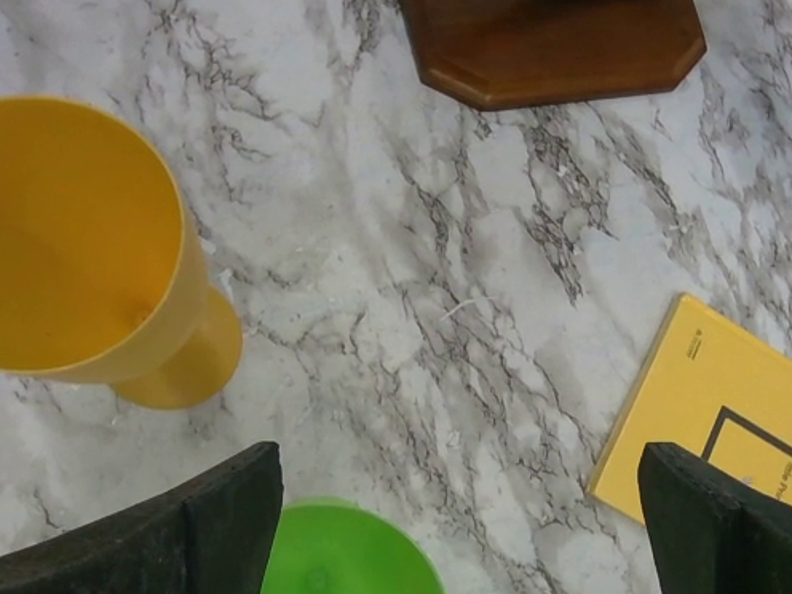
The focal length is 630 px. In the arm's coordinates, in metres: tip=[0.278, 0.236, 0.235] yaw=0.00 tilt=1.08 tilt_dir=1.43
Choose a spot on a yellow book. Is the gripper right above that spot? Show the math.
Yellow book: at (716, 393)
Going straight down, the gripper lands at: (372, 476)
Gap right in the picture: about 0.216 m
Gap up in the picture: about 0.053 m
Picture right, in the arm's axes = (cos(yaw), sin(yaw)) = (cos(0.00), sin(0.00)) = (1.000, 0.000)
Picture up, in the arm's axes = (-sin(yaw), cos(yaw)) = (0.000, 1.000)
Move = gap right * picture right + gap up * picture up = 0.216 * (1.000, 0.000) + 0.053 * (0.000, 1.000) = (0.216, 0.053) m
Target = tip + move = (0.278, 0.236) + (0.216, 0.053) = (0.494, 0.289) m
Length of the move = sqrt(0.216^2 + 0.053^2) = 0.222 m
Lined up (within 0.02 m)? 0.222 >= 0.02, so no
